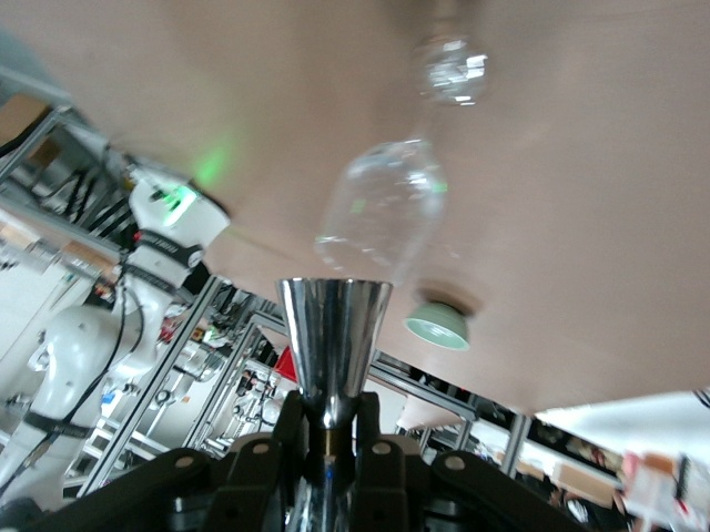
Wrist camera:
**I wonder if the surface at [368, 134] is further away from the camera than the surface at [154, 292]. (yes/no)**
No

**Point to the green bowl, then give the depth in cm.**
[437, 327], 82.8 cm

